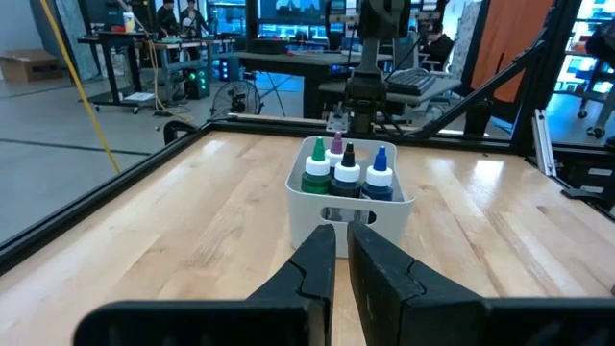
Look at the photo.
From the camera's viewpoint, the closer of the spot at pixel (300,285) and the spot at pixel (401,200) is the spot at pixel (300,285).
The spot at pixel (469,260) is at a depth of 363 millimetres.
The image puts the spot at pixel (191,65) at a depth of 4484 millimetres.
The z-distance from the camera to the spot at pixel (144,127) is 3546 millimetres.
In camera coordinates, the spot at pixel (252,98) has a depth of 3491 millimetres.
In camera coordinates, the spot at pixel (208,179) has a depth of 531 millimetres.
